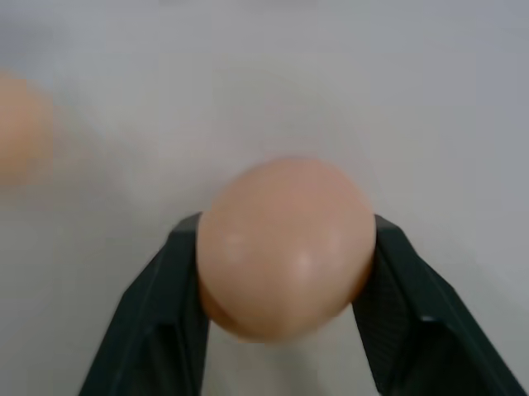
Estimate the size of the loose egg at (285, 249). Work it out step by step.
Real size ≈ 3.9 cm
Opposite edges: (285, 158), (285, 339)
Apparent size = 339 − 158 = 181 px
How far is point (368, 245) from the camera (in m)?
0.07
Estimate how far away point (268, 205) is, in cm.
6.5
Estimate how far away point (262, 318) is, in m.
0.06
